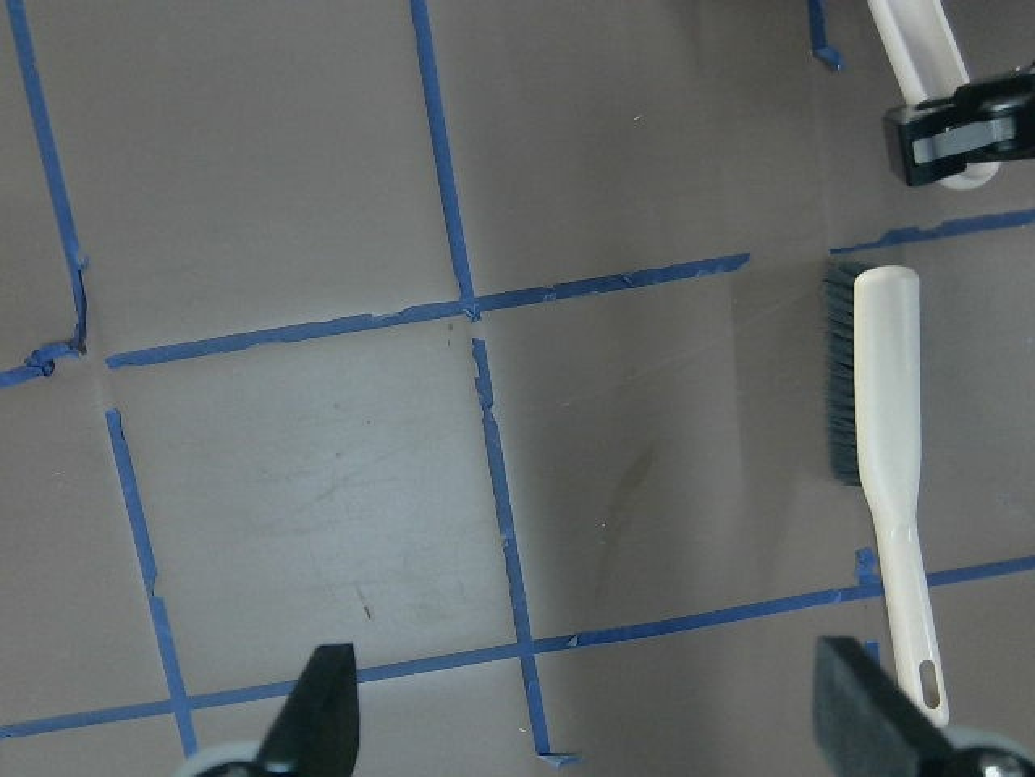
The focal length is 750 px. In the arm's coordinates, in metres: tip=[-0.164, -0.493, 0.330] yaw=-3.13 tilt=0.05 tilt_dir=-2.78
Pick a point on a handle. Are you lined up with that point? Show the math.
Handle: at (914, 640)
Where the gripper would land: (522, 429)
Gap right in the image ≈ 0.231 m
Gap up in the image ≈ -0.124 m
Image right, in the arm's axes = (cos(yaw), sin(yaw)) = (cos(-3.13), sin(-3.13)) = (-1.000, -0.012)
Image up, in the arm's axes = (-sin(yaw), cos(yaw)) = (0.012, -1.000)
Move = gap right * image right + gap up * image up = 0.231 * (-1.000, -0.012) + (-0.124) * (0.012, -1.000) = (-0.232, 0.121) m
Target = tip + move = (-0.164, -0.493) + (-0.232, 0.121) = (-0.396, -0.372) m
Distance to move = sqrt((-0.232)^2 + 0.121^2) = 0.262 m
Lined up (within 0.02 m)? 0.262 >= 0.02, so no
